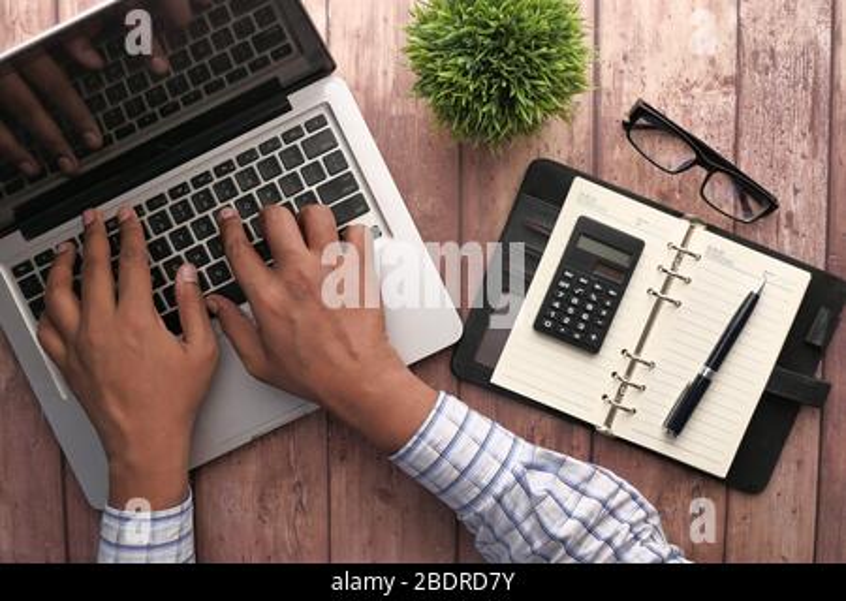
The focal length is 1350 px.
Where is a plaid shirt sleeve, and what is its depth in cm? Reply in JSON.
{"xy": [529, 496], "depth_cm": 101.4}
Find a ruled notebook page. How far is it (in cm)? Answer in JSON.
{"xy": [698, 344], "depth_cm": 105.1}
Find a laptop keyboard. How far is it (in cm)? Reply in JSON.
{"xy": [215, 190], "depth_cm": 100.7}
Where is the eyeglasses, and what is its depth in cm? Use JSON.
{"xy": [698, 154], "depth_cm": 104.9}
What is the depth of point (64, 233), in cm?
100.5
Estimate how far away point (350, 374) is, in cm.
99.9
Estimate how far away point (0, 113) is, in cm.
93.5
